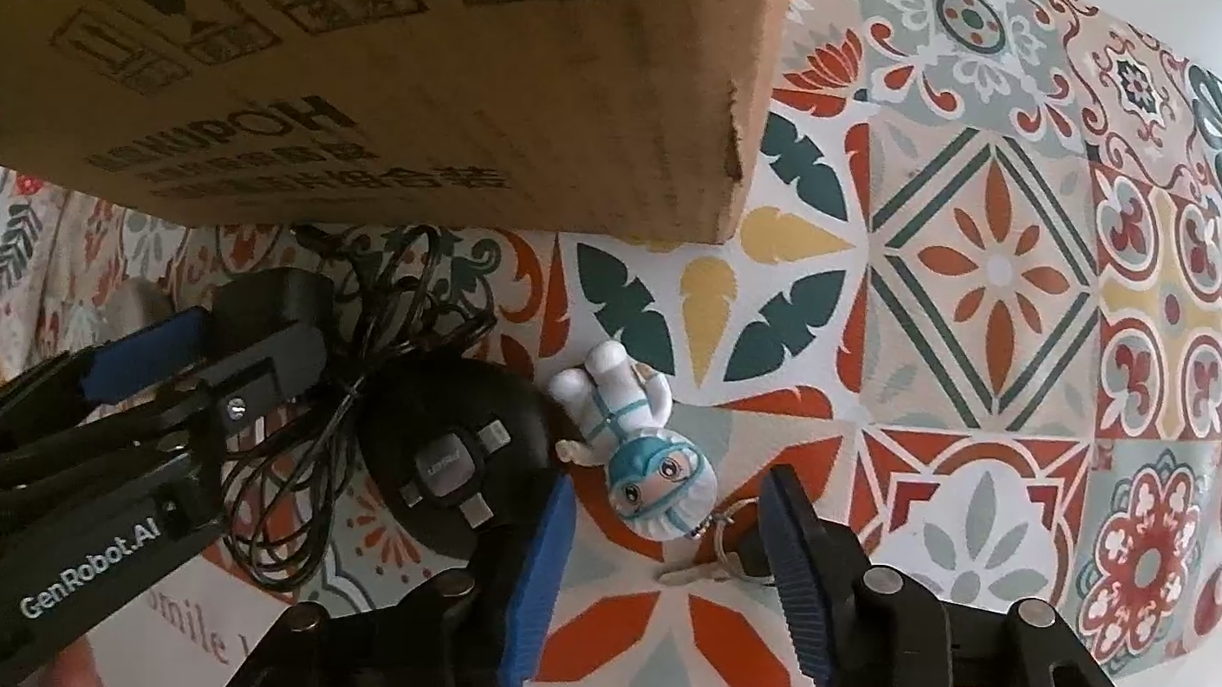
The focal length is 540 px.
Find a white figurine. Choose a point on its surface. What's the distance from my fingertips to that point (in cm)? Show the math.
Where the fingertips would meet: pixel (669, 490), depth ≈ 12.9 cm
White figurine: pixel (659, 476), depth ≈ 11.9 cm
Forward = object depth - fingertip depth = 11.9 - 12.9 = -1.0 cm
Right of the fingertips ≈ -0.2 cm
Down from the fingertips ≈ -0.6 cm
Distance = √(forward² + right² + down²) = √((-1.0)² + (-0.2)² + (-0.6)²) = 1.2 cm
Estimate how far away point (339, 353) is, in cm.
13.9
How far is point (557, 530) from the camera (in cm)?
10.4
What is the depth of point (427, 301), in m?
0.152
